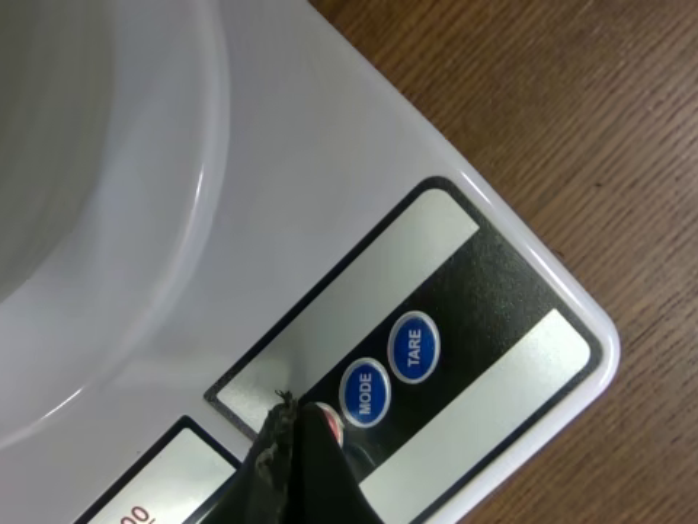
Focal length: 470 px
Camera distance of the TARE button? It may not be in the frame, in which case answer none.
approximately 0.103 m
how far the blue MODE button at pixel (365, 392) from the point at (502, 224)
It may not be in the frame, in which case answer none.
approximately 0.046 m
